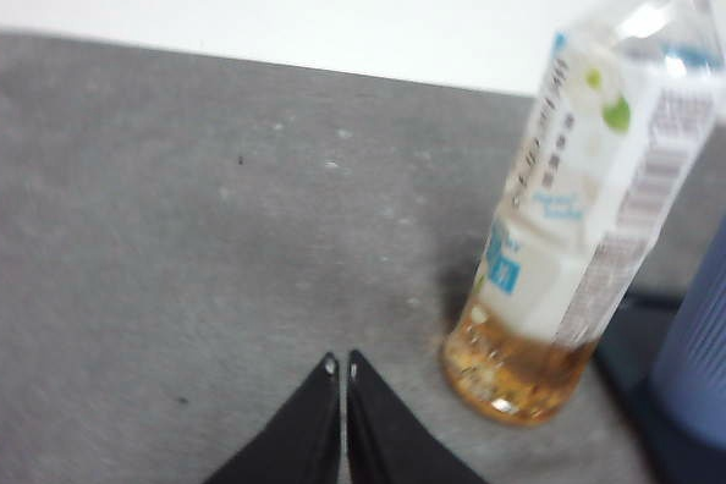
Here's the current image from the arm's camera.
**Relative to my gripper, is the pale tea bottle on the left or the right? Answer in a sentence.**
Pretty sure it's right.

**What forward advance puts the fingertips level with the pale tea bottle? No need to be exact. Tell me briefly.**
Around 9 centimeters to go.

